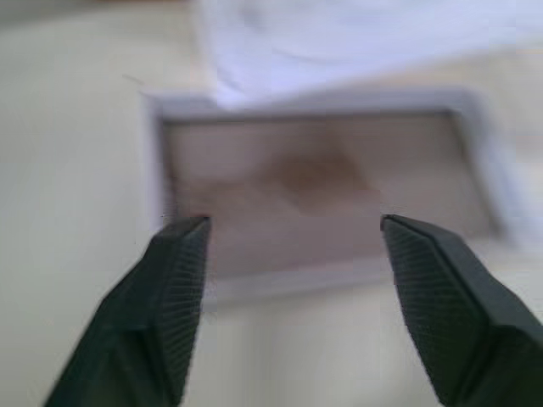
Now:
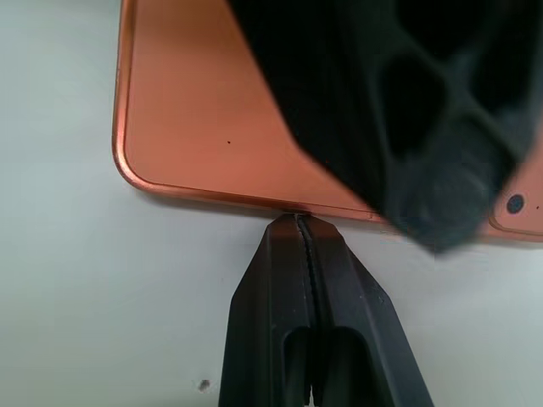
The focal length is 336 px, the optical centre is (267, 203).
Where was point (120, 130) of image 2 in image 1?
out of view
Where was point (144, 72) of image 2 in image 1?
out of view
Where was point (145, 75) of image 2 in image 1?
out of view
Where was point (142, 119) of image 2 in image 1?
out of view
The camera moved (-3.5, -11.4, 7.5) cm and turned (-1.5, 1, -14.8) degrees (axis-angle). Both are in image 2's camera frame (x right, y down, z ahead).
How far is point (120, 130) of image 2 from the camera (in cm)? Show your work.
Match in image 1: out of view, so can't triangulate
Estimated depth ≈ 8.3 cm
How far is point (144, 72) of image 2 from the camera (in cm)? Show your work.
Match in image 1: out of view, so can't triangulate
Estimated depth ≈ 8.3 cm
